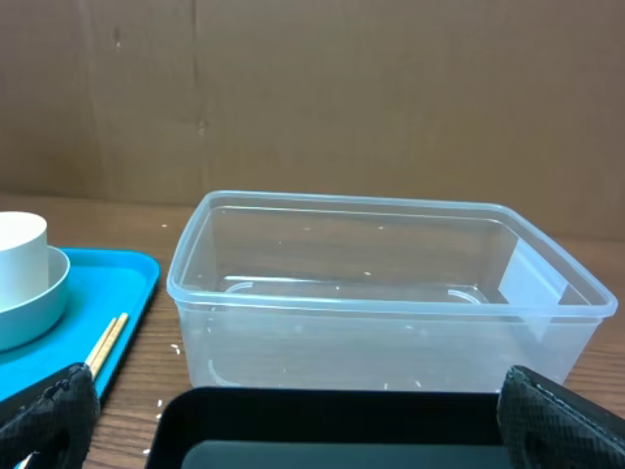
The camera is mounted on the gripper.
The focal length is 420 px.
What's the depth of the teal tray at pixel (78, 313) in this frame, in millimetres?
about 383 millimetres
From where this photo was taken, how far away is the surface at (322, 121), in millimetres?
about 572 millimetres
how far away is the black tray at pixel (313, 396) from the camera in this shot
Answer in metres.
about 0.270 metres
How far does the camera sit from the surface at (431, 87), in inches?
about 21.6 inches
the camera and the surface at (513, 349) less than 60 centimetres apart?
yes
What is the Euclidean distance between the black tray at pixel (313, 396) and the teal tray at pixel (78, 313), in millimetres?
about 247 millimetres
